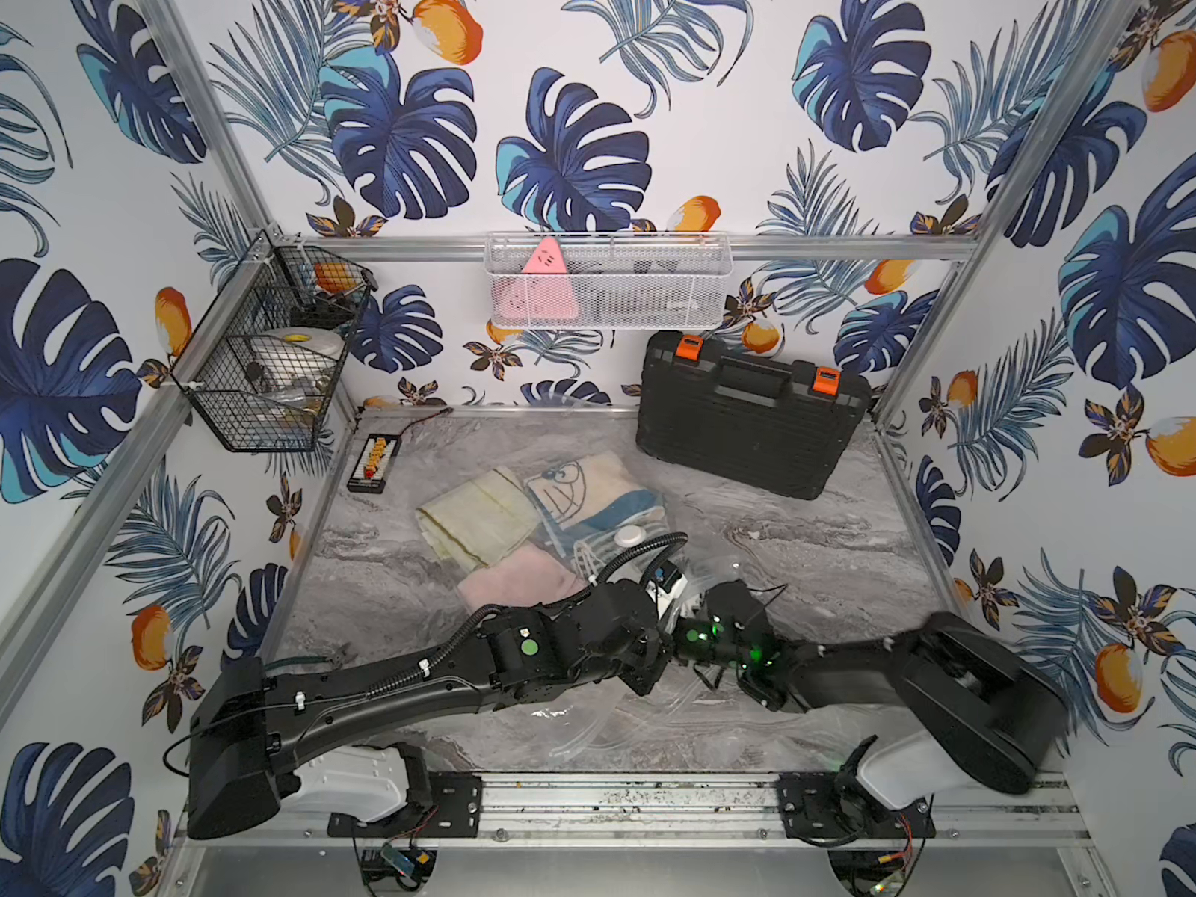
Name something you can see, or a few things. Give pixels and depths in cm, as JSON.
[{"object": "black white striped towel", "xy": [590, 555], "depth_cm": 95.3}, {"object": "clear plastic vacuum bag", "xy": [549, 528], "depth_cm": 101.9}, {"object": "pink folded towel", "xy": [512, 581], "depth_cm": 92.1}, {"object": "cream striped folded towel", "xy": [488, 515], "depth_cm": 102.9}, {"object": "blue white patterned towel", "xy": [596, 510], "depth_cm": 103.5}, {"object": "black plastic tool case", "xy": [747, 422], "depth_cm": 93.9}]
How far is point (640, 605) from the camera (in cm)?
54.7
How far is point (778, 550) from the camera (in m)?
1.020
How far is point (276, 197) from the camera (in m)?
0.895
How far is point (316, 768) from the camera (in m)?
0.516
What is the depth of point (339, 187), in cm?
88.4
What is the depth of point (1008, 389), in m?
0.899
